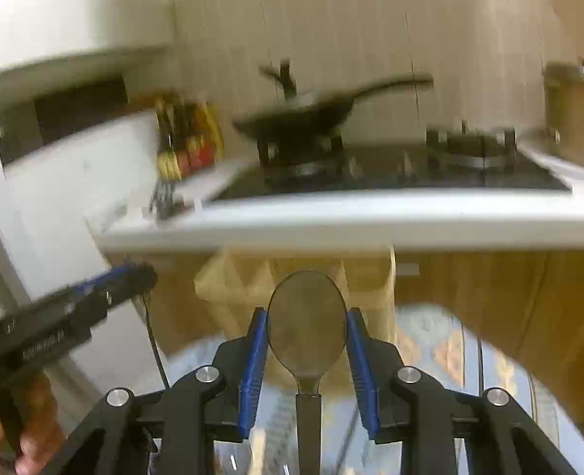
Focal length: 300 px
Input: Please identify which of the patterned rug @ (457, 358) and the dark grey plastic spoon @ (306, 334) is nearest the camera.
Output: The dark grey plastic spoon
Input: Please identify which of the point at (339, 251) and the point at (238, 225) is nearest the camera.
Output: The point at (339, 251)
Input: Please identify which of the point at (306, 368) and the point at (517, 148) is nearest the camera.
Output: The point at (306, 368)
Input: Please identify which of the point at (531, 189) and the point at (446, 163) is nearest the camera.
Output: The point at (531, 189)
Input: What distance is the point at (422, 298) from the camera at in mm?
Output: 453 mm
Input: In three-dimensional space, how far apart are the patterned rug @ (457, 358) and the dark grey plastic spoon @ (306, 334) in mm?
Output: 261 mm
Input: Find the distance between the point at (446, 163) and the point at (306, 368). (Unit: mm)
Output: 562 mm
